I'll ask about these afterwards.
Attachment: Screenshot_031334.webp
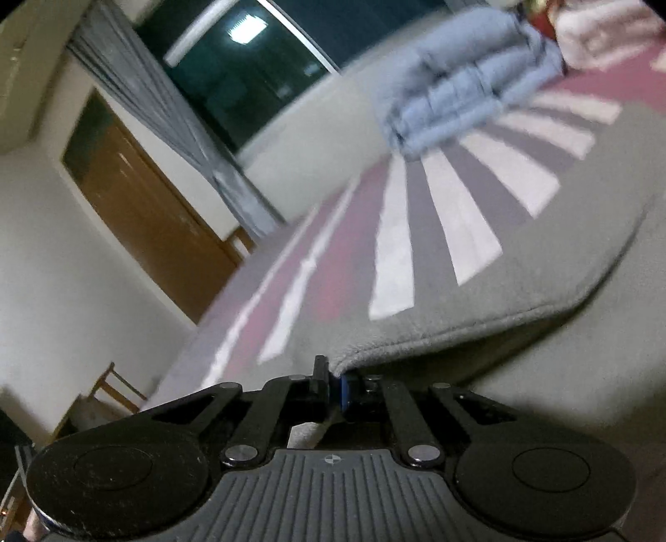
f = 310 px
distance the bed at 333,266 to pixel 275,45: 5.1 ft
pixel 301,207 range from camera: 5.7 ft
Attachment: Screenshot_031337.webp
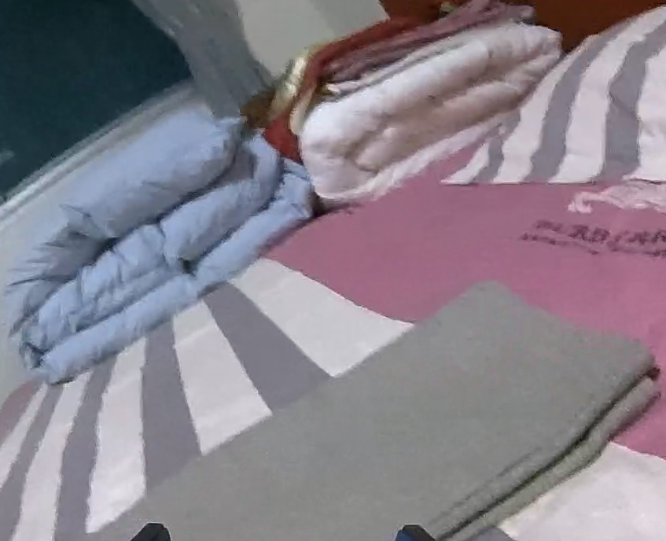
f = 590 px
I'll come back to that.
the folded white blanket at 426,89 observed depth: 2.9 ft
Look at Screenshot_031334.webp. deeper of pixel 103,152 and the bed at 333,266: pixel 103,152
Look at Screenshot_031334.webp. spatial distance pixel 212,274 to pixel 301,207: 2.7 ft
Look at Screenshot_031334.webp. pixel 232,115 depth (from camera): 5.1 ft
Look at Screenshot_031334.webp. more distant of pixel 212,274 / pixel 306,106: pixel 212,274
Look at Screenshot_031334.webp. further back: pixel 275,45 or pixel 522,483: pixel 275,45
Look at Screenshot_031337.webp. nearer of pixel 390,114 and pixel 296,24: pixel 390,114
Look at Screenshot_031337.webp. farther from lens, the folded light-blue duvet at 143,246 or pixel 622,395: the folded light-blue duvet at 143,246
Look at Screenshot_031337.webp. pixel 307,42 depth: 6.1 ft
